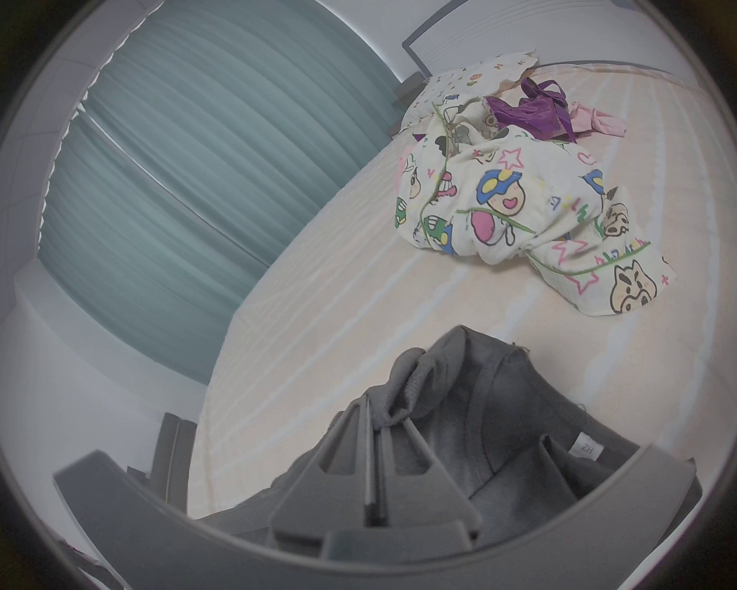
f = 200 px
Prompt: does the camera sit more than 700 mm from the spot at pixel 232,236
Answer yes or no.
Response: Yes

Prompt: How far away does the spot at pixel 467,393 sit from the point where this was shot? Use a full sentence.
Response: From where the picture was taken, the spot at pixel 467,393 is about 117 mm away.

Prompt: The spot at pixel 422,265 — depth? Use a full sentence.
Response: The spot at pixel 422,265 has a depth from the camera of 248 mm.

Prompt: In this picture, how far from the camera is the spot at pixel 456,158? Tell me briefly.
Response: The depth of the spot at pixel 456,158 is 173 mm.

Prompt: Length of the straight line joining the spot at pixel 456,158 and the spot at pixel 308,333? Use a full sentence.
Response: A straight line from the spot at pixel 456,158 to the spot at pixel 308,333 would be 336 mm long.

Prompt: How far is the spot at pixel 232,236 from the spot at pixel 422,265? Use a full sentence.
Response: A straight line from the spot at pixel 232,236 to the spot at pixel 422,265 would be 1477 mm long.

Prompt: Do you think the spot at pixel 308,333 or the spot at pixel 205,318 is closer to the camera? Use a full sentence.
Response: Between the spot at pixel 308,333 and the spot at pixel 205,318, the one more in the foreground is the spot at pixel 308,333.

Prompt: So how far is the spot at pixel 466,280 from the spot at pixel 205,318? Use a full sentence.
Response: The vector from the spot at pixel 466,280 to the spot at pixel 205,318 has a length of 2013 mm.

